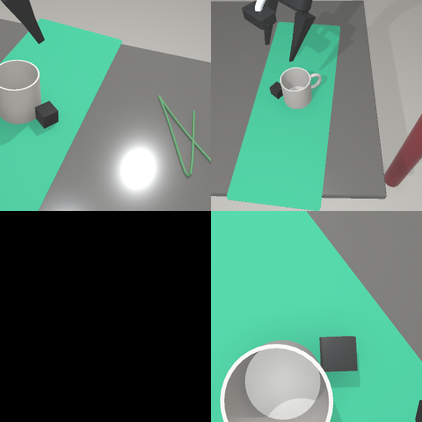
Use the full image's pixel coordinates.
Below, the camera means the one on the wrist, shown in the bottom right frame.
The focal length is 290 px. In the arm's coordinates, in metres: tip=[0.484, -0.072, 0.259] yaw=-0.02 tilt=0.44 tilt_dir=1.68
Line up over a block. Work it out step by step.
Block: pixel (338, 353)
Spot straight below the gripper: (301, 358)
Error right in the image ≈ 0.033 m
Error up in the image ≈ 0.008 m
Image right, in the arm's axes = (cos(yaw), sin(yaw)) = (cos(-0.02), sin(-0.02)) = (1.000, -0.020)
Image up, in the arm's axes = (-sin(yaw), cos(yaw)) = (0.020, 1.000)
Move = error right * image right + error up * image up = 0.033 * (1.000, -0.020) + 0.008 * (0.020, 1.000) = (0.033, 0.007) m
Goal = tip + move = (0.484, -0.072) + (0.033, 0.007) = (0.517, -0.065) m
Distance to move = sqrt(0.033^2 + 0.007^2) = 0.034 m
Already lined up (within 0.02 m)? 0.034 >= 0.02, so no
